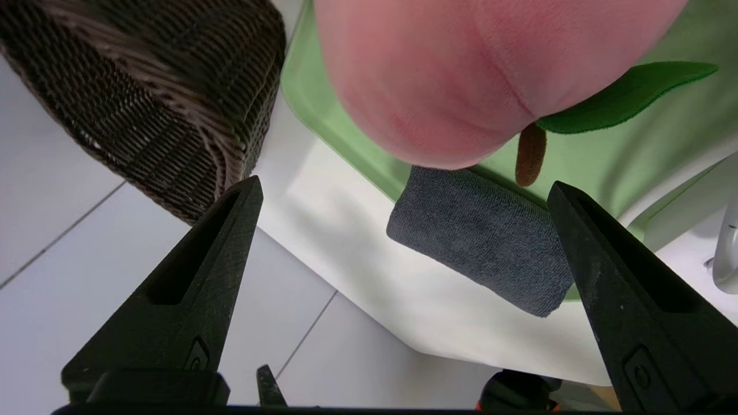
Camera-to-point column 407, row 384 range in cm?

About 73.8 cm

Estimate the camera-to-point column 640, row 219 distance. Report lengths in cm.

About 18.5 cm

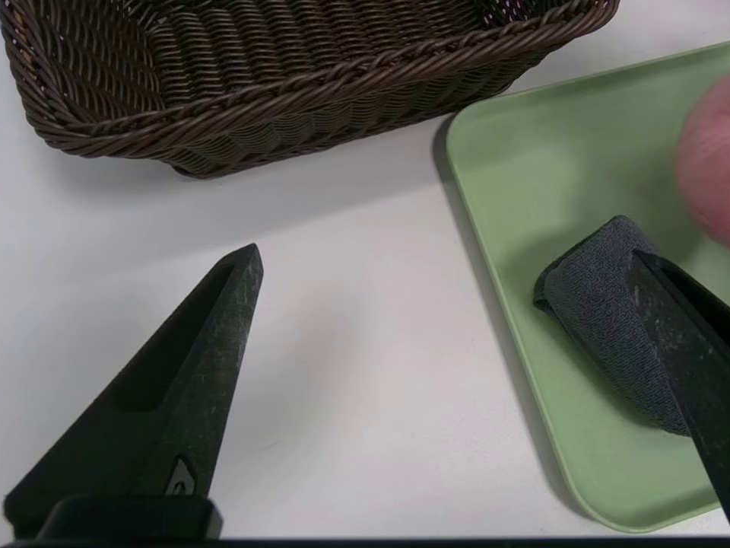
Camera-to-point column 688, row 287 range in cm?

About 9.5 cm

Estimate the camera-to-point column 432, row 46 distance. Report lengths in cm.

About 23.2 cm

